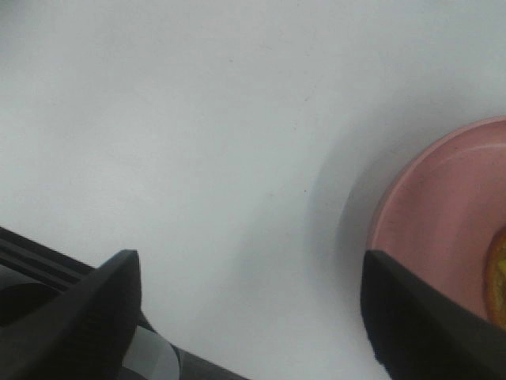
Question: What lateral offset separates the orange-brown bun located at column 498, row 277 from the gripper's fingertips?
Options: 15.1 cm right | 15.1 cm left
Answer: 15.1 cm right

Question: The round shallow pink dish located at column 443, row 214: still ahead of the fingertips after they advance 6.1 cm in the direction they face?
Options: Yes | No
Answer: Yes

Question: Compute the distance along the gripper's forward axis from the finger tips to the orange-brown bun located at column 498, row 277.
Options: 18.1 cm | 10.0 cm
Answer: 10.0 cm

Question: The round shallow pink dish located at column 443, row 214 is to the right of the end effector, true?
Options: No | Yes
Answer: Yes

